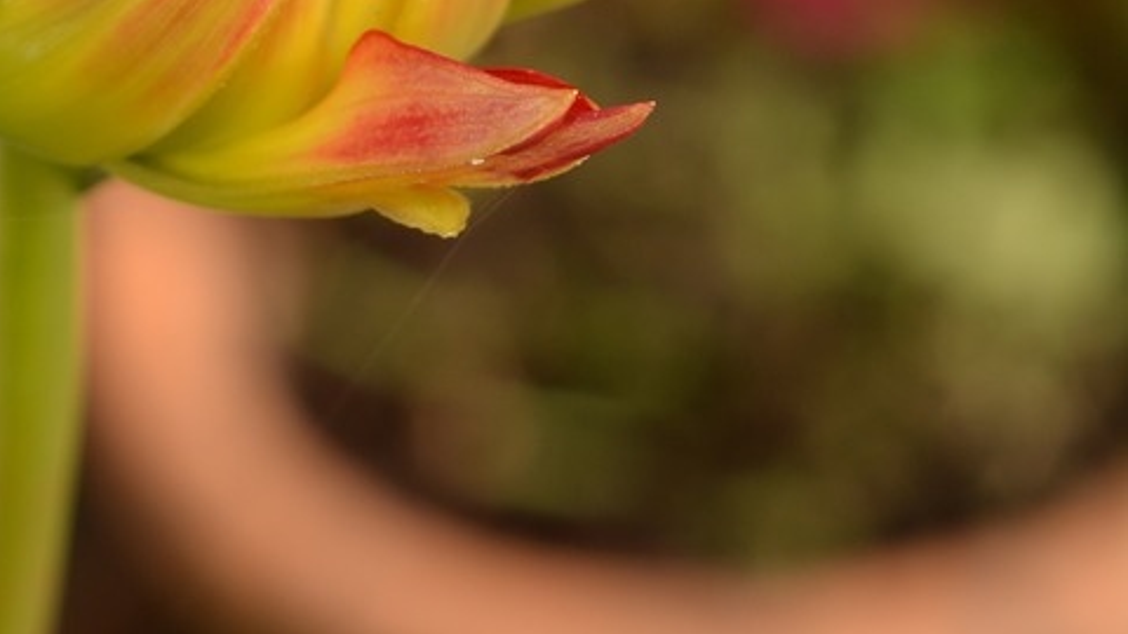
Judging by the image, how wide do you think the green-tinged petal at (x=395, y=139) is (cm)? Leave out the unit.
0.7

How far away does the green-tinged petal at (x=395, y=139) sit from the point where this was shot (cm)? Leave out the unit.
16.4

